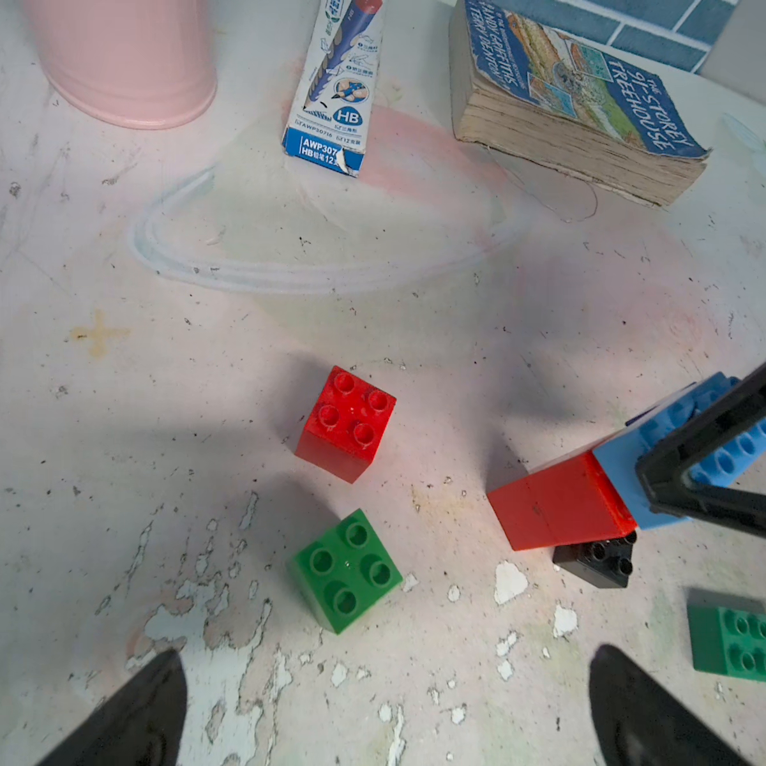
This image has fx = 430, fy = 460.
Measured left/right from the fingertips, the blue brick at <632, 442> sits eight centimetres to the right.
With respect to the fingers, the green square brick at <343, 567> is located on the left.
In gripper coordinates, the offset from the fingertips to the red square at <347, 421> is two centimetres to the left, zero centimetres up and ten centimetres forward.
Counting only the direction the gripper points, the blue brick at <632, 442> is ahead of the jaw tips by six centimetres.
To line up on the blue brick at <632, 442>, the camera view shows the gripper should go up.
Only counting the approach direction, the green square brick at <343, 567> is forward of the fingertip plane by six centimetres.
